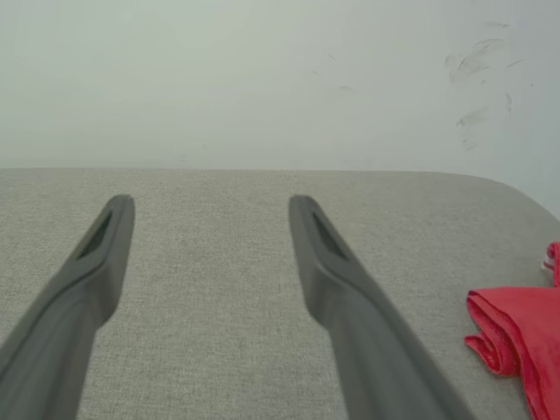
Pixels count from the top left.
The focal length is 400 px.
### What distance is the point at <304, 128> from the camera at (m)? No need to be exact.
About 0.67 metres

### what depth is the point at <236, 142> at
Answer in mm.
About 670 millimetres

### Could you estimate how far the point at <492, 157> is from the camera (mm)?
About 709 millimetres

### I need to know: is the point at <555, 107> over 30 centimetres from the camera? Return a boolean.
True

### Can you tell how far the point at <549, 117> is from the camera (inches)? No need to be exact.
About 27 inches

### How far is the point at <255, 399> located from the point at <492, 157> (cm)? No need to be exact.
About 62 centimetres

